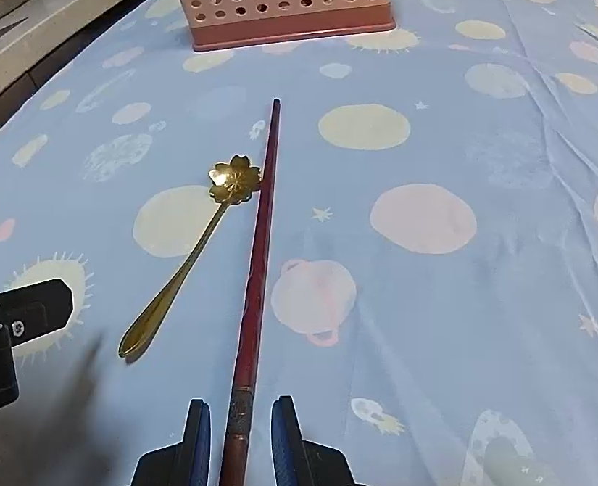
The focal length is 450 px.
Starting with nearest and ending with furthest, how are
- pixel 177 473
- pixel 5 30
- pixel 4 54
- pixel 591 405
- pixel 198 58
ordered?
pixel 177 473
pixel 591 405
pixel 198 58
pixel 4 54
pixel 5 30

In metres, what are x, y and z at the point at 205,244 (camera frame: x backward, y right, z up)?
(-0.210, -0.044, 0.000)

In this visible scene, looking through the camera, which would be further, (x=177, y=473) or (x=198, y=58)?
(x=198, y=58)

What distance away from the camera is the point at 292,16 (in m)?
0.354

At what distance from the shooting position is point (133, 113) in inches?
12.40

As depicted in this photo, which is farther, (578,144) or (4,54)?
(4,54)

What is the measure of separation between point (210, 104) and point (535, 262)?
0.231 meters

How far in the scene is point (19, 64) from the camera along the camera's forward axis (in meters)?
0.426

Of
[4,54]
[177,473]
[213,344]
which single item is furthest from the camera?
[4,54]

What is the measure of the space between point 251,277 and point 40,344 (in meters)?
0.106

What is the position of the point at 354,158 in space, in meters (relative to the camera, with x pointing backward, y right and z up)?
(-0.237, 0.030, 0.045)

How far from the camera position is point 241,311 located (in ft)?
0.589

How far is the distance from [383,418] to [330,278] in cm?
6.4

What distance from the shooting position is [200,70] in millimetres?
347

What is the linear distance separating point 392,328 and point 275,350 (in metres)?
0.045

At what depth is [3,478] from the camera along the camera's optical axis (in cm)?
13.6

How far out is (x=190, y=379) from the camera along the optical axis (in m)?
0.161

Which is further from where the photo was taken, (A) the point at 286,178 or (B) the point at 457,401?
(A) the point at 286,178

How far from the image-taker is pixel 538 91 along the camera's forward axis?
26.7 centimetres

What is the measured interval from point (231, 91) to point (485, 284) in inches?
8.78

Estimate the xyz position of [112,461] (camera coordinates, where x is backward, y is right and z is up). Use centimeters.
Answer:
(-14.0, -6.7, -7.9)

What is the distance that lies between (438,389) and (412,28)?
317 millimetres

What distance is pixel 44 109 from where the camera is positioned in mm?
365
